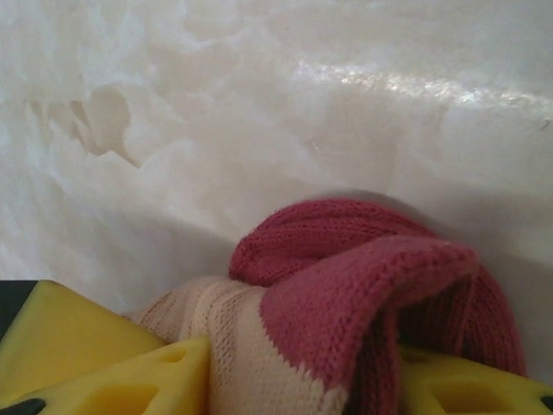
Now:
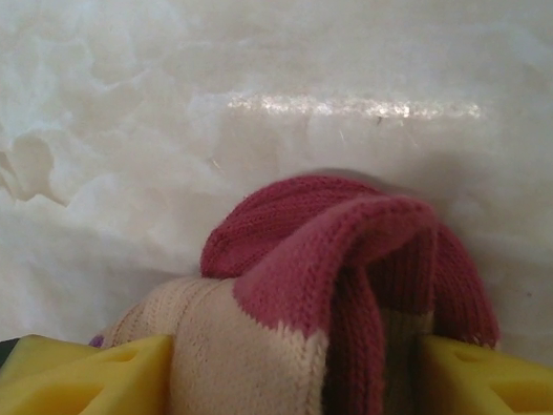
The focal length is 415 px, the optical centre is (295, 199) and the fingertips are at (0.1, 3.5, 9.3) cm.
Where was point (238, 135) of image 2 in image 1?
[350, 117]
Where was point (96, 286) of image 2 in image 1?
[161, 255]
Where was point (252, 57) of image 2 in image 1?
[384, 25]
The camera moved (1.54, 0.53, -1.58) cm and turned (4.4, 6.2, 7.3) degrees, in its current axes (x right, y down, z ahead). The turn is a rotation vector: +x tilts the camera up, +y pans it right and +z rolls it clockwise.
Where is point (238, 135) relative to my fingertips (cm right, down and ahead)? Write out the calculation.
Same point in image 1: (350, 117)
Lens distortion: small
With the camera's turn undone = (350, 117) rotated by (-4.4, -6.2, -7.3) degrees = (296, 147)
Shift in x = 296 - 238 = 58 px
Pixels from centre = 296 - 295 = 1 px
Depth = (focal length · move right - pixels from centre · move ahead) / shift = (415 · 1.54 - 1 · (-1.58)) / 58 = (639.1 - (-1.58)) / 58 = 640.68 / 58 = 11.0 cm
Right of the camera = (x - centre x) · depth / focal length = (238 - 295) · 11.0 / 415 = -1.5 cm
Down from the camera = (y - centre y) · depth / focal length = (135 - 199) · 11.0 / 415 = -1.7 cm
From the fingertips = (right, down, depth) - fingertips = (-1.5, -1.7, 11.0) - (0.1, 3.5, 9.3) = (-1.6, -5.2, 1.7) cm
Between the fingers? no
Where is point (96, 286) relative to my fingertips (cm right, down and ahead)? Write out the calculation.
Same point in image 1: (161, 255)
Lens distortion: small
With the camera's turn undone = (161, 255) rotated by (-4.4, -6.2, -7.3) degrees = (118, 311)
Shift in y = 311 - 286 = 25 px
Pixels from centre = 311 - 199 = 112 px
Depth = (focal length · move down - pixels from centre · move ahead) / shift = (415 · 0.53 - 112 · (-1.58)) / 25 = (219.95 - (-176.96)) / 25 = 396.91 / 25 = 15.9 cm
Right of the camera = (x - centre x) · depth / focal length = (96 - 295) · 15.9 / 415 = -7.6 cm
Down from the camera = (y - centre y) · depth / focal length = (286 - 199) · 15.9 / 415 = 3.3 cm
From the fingertips = (right, down, depth) - fingertips = (-7.6, 3.3, 15.9) - (0.1, 3.5, 9.3) = (-7.7, -0.2, 6.6) cm
Between the fingers? no
